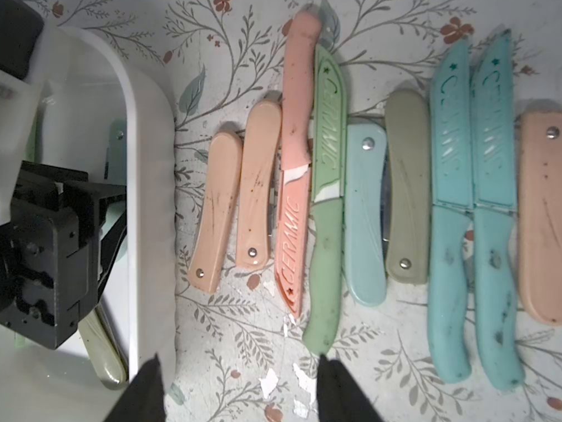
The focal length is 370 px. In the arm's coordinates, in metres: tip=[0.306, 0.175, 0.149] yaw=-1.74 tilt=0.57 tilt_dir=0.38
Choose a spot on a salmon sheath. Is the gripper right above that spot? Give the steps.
Salmon sheath: pixel (292, 245)
Spot straight below the gripper: (318, 264)
Gap right in the picture ≈ -0.017 m
Gap up in the picture ≈ 0.009 m
Picture right, in the arm's axes = (cos(yaw), sin(yaw)) = (cos(-1.74), sin(-1.74)) = (-0.168, -0.986)
Picture up, in the arm's axes = (-sin(yaw), cos(yaw)) = (0.986, -0.168)
Move = gap right * picture right + gap up * picture up = -0.017 * (-0.168, -0.986) + 0.009 * (0.986, -0.168) = (0.012, 0.015) m
New position = tip + move = (0.306, 0.175) + (0.012, 0.015) = (0.318, 0.190) m
Length of the move = sqrt(0.012^2 + 0.015^2) = 0.019 m
Lined up (within 0.02 m)? 0.019 < 0.02, so yes
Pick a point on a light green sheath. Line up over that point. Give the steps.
Light green sheath: pixel (328, 130)
Spot straight below the gripper: (318, 264)
Gap right in the picture ≈ 0.005 m
Gap up in the picture ≈ 0.074 m
Picture right, in the arm's axes = (cos(yaw), sin(yaw)) = (cos(-1.74), sin(-1.74)) = (-0.168, -0.986)
Picture up, in the arm's axes = (-sin(yaw), cos(yaw)) = (0.986, -0.168)
Move = gap right * picture right + gap up * picture up = 0.005 * (-0.168, -0.986) + 0.074 * (0.986, -0.168) = (0.072, -0.017) m
New position = tip + move = (0.306, 0.175) + (0.072, -0.017) = (0.378, 0.158) m
Length of the move = sqrt(0.072^2 + (-0.017)^2) = 0.074 m
Lined up before the move (within 0.02 m)? 0.074 >= 0.02, so no
